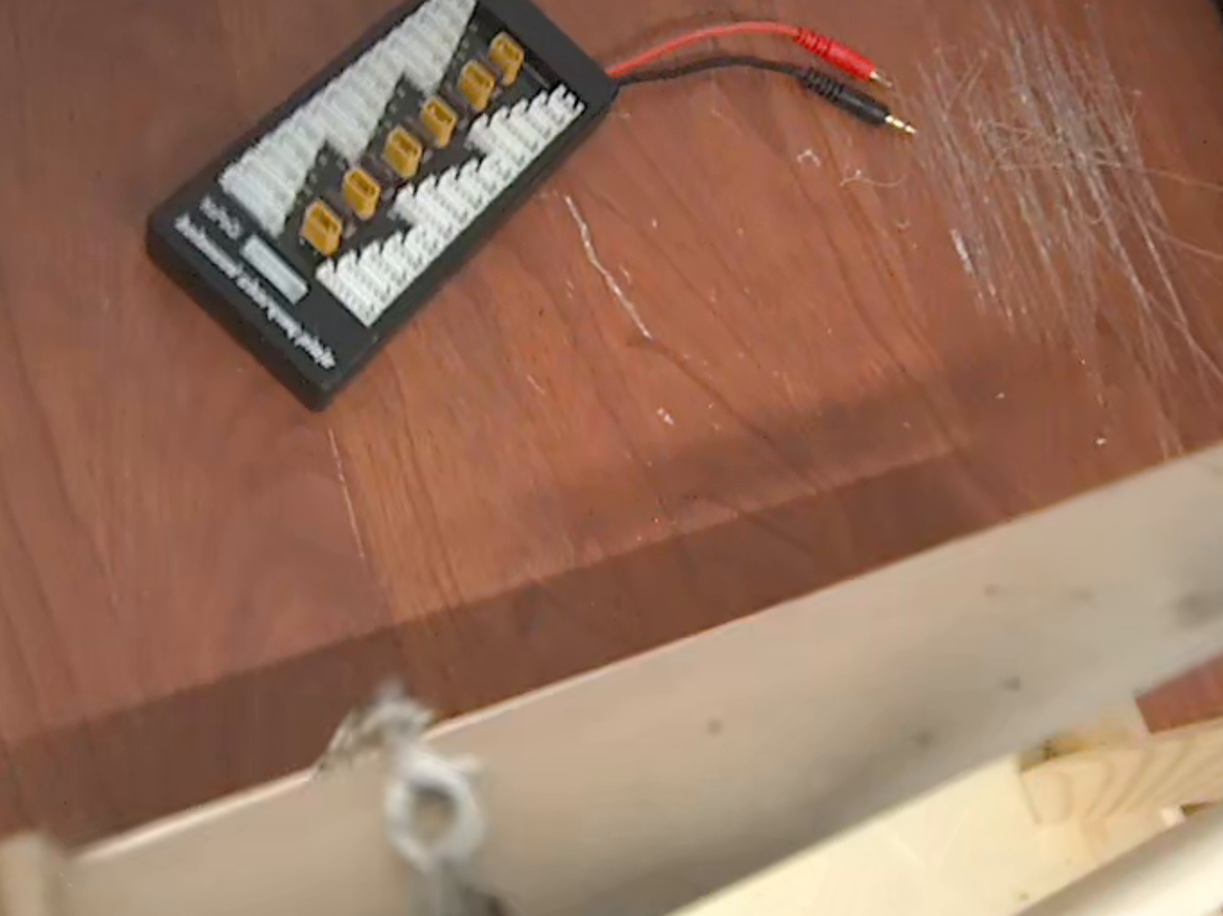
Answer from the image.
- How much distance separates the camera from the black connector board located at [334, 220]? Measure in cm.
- I'd estimate 35.0 cm.
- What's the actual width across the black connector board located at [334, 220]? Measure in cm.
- Approximately 6.7 cm.
